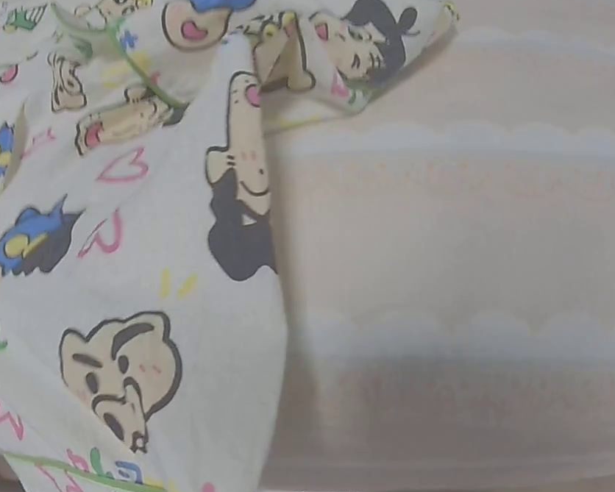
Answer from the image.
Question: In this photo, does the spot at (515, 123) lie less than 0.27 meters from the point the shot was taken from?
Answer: Yep

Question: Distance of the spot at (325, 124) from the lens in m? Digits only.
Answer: 0.157

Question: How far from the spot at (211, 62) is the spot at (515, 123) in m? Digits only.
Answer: 0.126

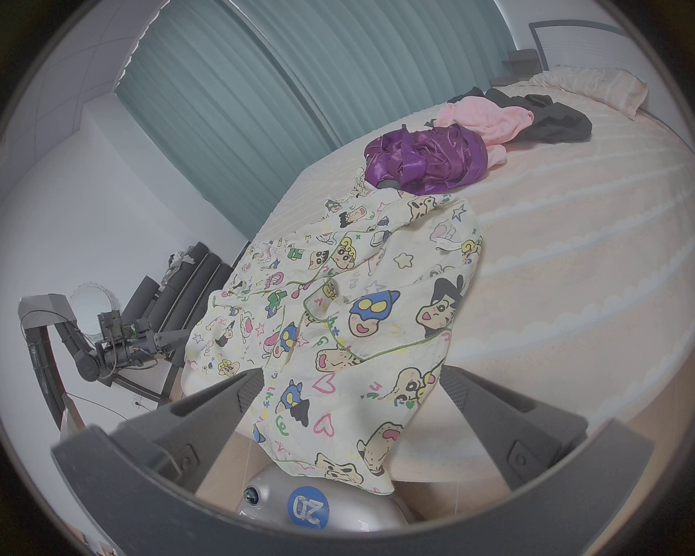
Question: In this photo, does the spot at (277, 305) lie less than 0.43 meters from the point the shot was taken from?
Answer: Yep

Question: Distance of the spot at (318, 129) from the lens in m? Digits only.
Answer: 1.288

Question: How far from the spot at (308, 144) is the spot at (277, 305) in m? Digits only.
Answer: 1.651

